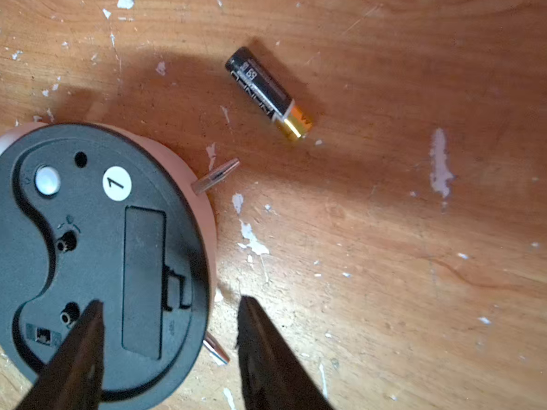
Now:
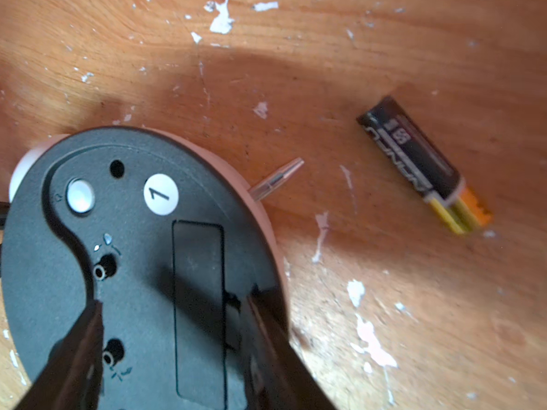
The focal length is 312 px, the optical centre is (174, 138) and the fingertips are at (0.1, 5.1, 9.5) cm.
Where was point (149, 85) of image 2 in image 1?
[72, 57]
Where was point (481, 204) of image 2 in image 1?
[304, 116]
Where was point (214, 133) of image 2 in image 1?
[127, 92]
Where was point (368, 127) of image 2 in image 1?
[231, 71]
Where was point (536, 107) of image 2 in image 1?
[337, 47]
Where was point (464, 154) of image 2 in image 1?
[297, 85]
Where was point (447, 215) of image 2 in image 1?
[286, 128]
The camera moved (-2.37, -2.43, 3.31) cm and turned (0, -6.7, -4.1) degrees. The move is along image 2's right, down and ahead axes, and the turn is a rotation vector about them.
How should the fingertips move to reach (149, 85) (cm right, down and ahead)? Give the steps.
Same point in image 1: (72, 57)
Lens distortion: small
Without the rotation = (72, 57) rotated by (0, 6.7, 4.1) degrees = (117, 54)
Shift in x = 117 - 149 = -32 px
Pixels from centre = 117 - 174 = -57 px
Depth = (focal length × move right - pixels from centre × move ahead) / shift = (312 × (-2.37) - (-57) × 3.31) / (-32) = (-739.44 - (-188.67)) / (-32) = -550.77 / (-32) = 17.2 cm
Right of the camera ≈ -1.3 cm
Down from the camera ≈ -2.7 cm
Offset = (right, down, depth) - fingertips = (-1.3, -2.7, 17.2) - (0.1, 5.1, 9.5) = (-1.4, -7.8, 7.7) cm
Between the fingers? no
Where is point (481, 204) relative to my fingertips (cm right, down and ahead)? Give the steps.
Same point in image 1: (304, 116)
Lens distortion: small
Without the rotation = (304, 116) rotated by (0, 6.7, 4.1) degrees = (351, 126)
Shift in x = 351 - 481 = -130 px
Pixels from centre = 351 - 174 = 177 px
Depth = (focal length × move right - pixels from centre × move ahead) / shift = (312 × (-2.37) - 177 × 3.31) / (-130) = (-739.44 - 585.87) / (-130) = -1325.31 / (-130) = 10.2 cm
Right of the camera ≈ 10.1 cm
Down from the camera ≈ 2.0 cm
Offset = (right, down, depth) - fingertips = (10.1, 2.0, 10.2) - (0.1, 5.1, 9.5) = (10.0, -3.1, 0.7) cm
Between the fingers? no
